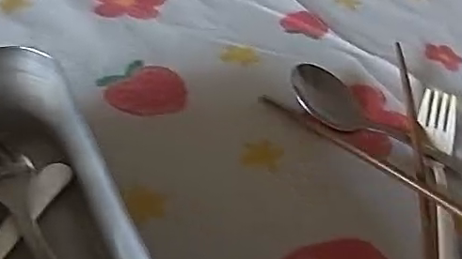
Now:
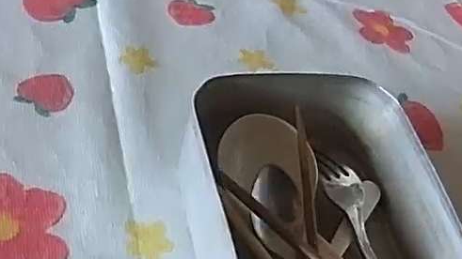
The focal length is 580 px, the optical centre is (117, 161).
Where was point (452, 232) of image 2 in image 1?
[110, 196]
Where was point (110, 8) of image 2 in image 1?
out of view
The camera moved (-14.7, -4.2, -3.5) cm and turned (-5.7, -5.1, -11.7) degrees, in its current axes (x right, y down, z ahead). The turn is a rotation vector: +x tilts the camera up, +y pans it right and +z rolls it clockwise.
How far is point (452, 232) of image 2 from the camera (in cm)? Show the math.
In image 1: (110, 196)
Lens distortion: too large to triangulate
Depth ≈ 24.7 cm
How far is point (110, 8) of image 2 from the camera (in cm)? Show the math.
In image 1: out of view, so can't triangulate
Depth ≈ 40.8 cm
